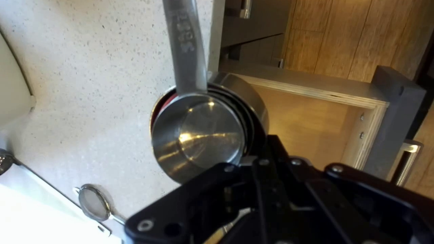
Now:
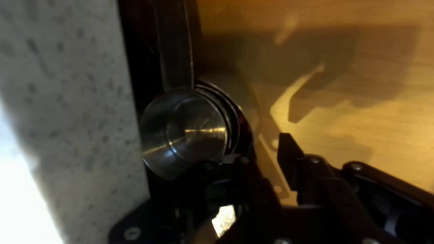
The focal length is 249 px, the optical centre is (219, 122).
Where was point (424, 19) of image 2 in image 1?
[296, 106]
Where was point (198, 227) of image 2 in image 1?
on the gripper
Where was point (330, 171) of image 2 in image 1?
on the gripper
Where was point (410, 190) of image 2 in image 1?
on the gripper
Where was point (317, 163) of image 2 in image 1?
on the gripper
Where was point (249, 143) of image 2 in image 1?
on the gripper
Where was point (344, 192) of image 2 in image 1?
on the gripper
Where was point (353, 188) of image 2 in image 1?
on the gripper
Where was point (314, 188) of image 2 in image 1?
on the gripper
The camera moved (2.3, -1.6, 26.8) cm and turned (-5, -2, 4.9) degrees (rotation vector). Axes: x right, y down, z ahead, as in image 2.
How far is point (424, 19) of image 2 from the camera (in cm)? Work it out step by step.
Same point in image 1: (296, 106)
Lens distortion: small
Corrected for the turn = (296, 106) rotated by (5, 2, -4.9) degrees = (304, 77)
Parallax in x = 304 - 424 = -120 px
Pixels from centre = 304 - 219 = 85 px
Depth = (focal length × move right - pixels from centre × move ahead) / parallax = (249 × 2.3 - 85 × 26.8) / (-120) = (572.7 - 2278) / (-120) = -1705.3 / (-120) = 14.2 cm
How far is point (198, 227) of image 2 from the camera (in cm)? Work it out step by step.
Same point in image 1: it moves with the camera, so can't triangulate
Depth by eye ≈ 11.2 cm
